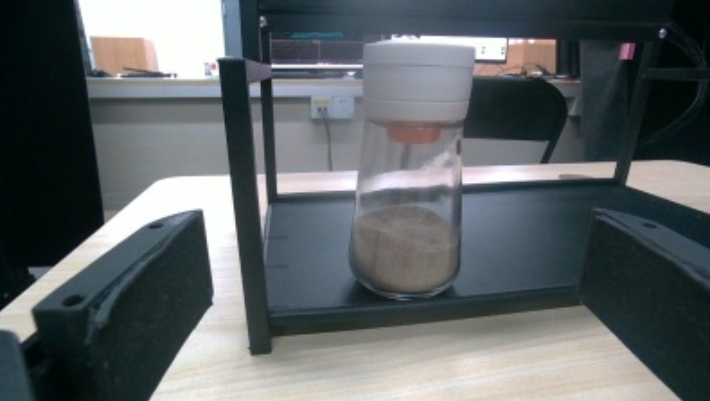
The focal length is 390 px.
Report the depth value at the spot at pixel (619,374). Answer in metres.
Estimated at 0.214 metres.
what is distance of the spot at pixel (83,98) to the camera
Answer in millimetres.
Maybe 1168 millimetres.
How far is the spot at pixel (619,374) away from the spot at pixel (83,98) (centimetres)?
My estimate is 141.5 centimetres.
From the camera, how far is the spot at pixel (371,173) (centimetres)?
It's about 23.9 centimetres away.
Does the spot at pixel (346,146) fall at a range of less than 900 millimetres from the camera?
no
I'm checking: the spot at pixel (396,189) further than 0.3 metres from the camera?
no
